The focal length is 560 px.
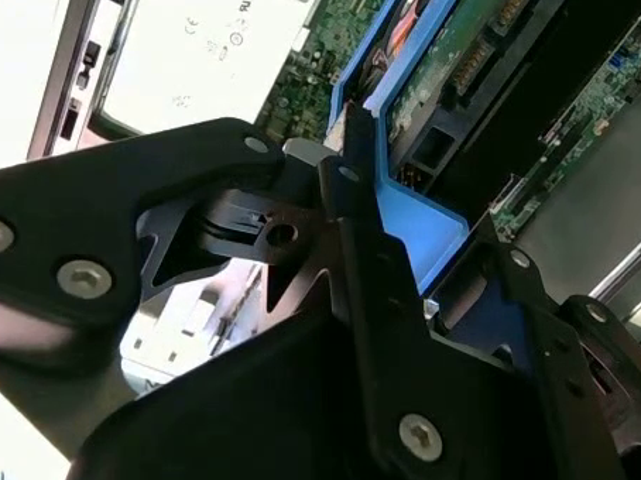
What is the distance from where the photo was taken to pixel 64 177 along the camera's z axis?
82mm

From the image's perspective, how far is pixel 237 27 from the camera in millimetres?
277

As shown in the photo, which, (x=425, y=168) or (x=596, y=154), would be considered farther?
(x=596, y=154)

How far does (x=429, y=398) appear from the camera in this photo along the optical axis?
0.233 ft

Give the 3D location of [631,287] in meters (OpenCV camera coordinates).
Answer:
(0.190, 0.029, 0.328)

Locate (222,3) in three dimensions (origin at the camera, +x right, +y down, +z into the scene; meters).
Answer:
(-0.048, -0.116, 0.270)

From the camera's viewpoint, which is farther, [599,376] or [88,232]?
[599,376]

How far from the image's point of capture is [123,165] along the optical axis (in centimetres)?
8.9

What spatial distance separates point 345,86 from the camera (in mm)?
222

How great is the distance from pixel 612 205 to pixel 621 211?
0.054 ft

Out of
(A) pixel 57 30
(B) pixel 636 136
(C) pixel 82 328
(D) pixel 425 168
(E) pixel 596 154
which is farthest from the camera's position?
(E) pixel 596 154

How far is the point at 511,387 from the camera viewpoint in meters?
0.09

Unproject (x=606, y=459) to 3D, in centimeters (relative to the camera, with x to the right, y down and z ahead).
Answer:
(3.9, 3.0, 7.5)

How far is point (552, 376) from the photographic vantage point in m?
0.09

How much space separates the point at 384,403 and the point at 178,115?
0.27 m

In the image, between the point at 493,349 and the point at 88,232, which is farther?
the point at 493,349

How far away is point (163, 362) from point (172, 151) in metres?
0.59

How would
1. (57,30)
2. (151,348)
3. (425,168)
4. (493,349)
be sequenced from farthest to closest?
(151,348) > (57,30) > (425,168) > (493,349)

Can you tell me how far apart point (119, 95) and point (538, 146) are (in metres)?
0.24

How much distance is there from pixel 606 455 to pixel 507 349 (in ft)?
0.09

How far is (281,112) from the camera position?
17.80 inches

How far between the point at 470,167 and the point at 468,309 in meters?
0.03

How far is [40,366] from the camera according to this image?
0.227ft
